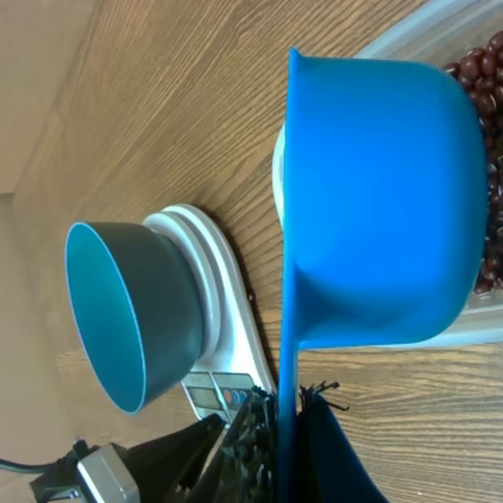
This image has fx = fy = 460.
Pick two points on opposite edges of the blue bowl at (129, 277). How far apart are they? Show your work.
Physical size ~ 13.7 cm
Opposite edges: (117, 223), (157, 396)
Size in pixels = sqrt((157 - 117)**2 + (396 - 223)**2) = 178 px
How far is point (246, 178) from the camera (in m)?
0.36
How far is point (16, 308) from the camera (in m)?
1.02
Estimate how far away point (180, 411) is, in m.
0.56
